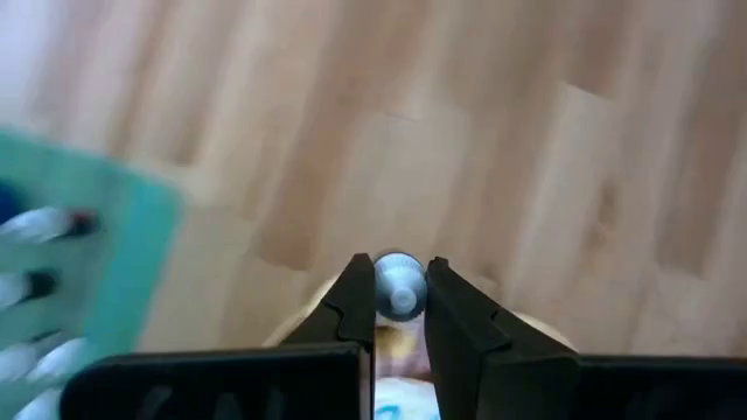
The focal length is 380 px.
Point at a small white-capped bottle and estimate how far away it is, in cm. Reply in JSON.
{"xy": [400, 273], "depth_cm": 9.2}
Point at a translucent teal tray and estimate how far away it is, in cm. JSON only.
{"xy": [107, 263], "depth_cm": 24.4}
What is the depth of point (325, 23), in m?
0.25
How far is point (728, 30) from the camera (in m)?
0.27
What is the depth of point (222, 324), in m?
0.25
